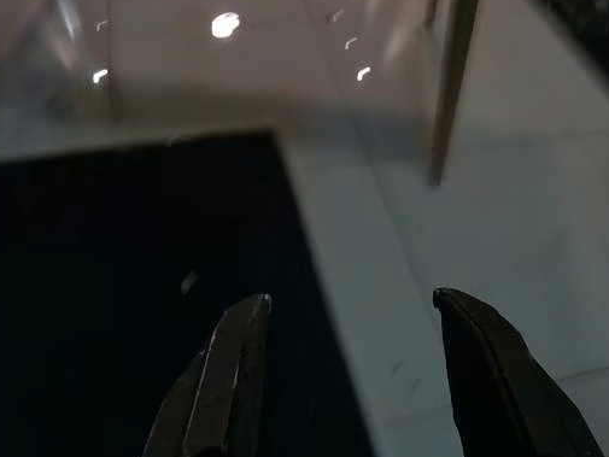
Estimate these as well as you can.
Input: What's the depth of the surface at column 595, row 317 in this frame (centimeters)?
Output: Somewhere near 86.0 centimeters.
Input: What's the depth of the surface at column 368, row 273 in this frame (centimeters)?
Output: Somewhere near 88.9 centimeters.
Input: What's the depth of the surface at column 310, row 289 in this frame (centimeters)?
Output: Somewhere near 86.4 centimeters.
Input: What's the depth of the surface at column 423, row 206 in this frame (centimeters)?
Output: Somewhere near 97.7 centimeters.
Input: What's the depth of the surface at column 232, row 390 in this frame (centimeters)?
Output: Somewhere near 7.6 centimeters.
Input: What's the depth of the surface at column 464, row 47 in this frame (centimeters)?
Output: Somewhere near 82.3 centimeters.
